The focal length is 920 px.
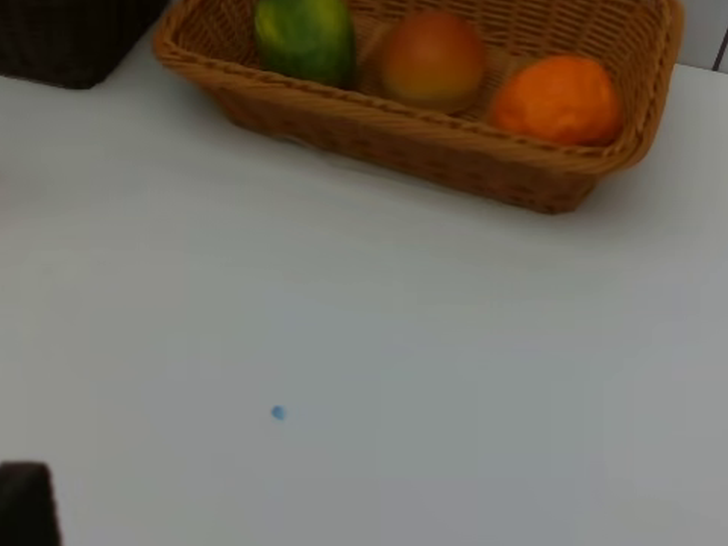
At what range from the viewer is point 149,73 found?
599mm

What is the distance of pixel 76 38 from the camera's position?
1.801 ft

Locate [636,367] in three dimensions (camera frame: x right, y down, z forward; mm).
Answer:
(137, 48, 463)

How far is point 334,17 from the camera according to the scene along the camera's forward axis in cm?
54.4

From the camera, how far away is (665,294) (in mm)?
497

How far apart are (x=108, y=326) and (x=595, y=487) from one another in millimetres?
247

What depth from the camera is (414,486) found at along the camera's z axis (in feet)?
1.364

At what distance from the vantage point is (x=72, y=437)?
426 mm

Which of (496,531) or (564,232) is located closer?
(496,531)

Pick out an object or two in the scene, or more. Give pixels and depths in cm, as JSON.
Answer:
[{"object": "light basket", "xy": [411, 147], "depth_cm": 51.6}]

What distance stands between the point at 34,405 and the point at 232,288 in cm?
11.1

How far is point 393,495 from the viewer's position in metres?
0.412

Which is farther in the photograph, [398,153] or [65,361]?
[398,153]

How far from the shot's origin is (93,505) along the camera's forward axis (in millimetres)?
404

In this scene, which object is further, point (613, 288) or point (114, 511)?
point (613, 288)

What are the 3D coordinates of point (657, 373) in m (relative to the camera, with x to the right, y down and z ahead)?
(0.147, 0.050, 0.462)

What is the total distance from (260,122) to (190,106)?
5.7cm

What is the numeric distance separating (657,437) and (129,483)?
243 millimetres
